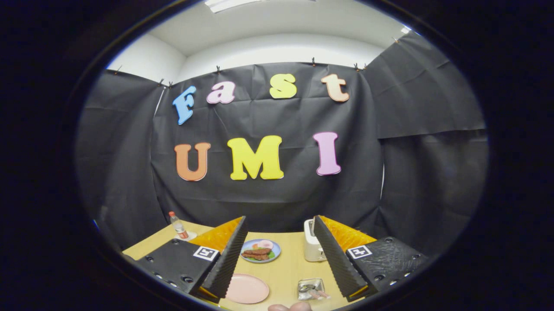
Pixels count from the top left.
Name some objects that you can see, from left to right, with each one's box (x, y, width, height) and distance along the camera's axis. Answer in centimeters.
- clear plastic bottle: [169, 211, 20, 28], 48.0 cm
- blue letter: [173, 86, 23, 39], 90.9 cm
- orange letter: [174, 143, 37, 38], 85.4 cm
- pink letter: [206, 81, 29, 23], 90.0 cm
- yellow letter: [228, 136, 56, 44], 85.7 cm
- yellow letter: [270, 74, 27, 24], 90.3 cm
- white toaster: [304, 219, 22, 43], 39.6 cm
- pink letter: [313, 132, 28, 44], 82.5 cm
- orange letter: [321, 74, 28, 28], 88.4 cm

